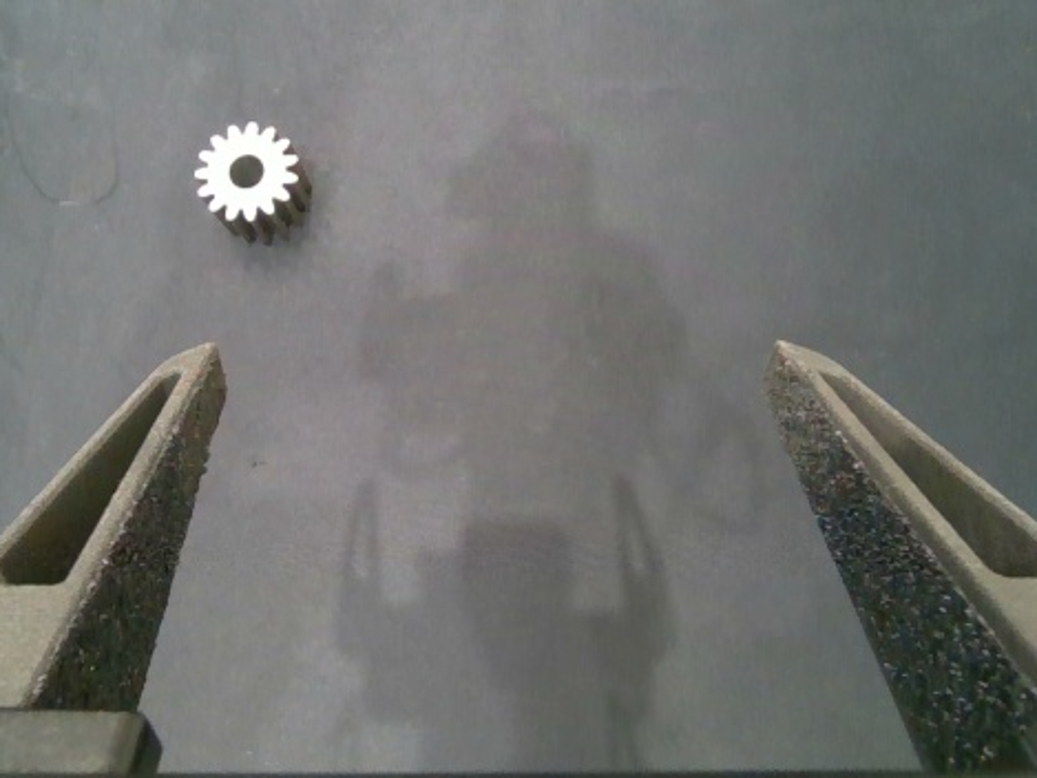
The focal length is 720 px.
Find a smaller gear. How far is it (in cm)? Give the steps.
Location: (253, 177)
Endpoints: (212, 138), (298, 224)
Apparent size = sqrt((298 - 212)^2 + (224 - 138)^2) = 122 px
Real size ≈ 4.8 cm
Distance from the camera = focal length * real size / apparent size = 720 * 4.8 / 122 = 28.3 cm
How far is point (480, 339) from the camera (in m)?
0.298
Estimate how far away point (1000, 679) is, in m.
0.072
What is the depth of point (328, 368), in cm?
30.0
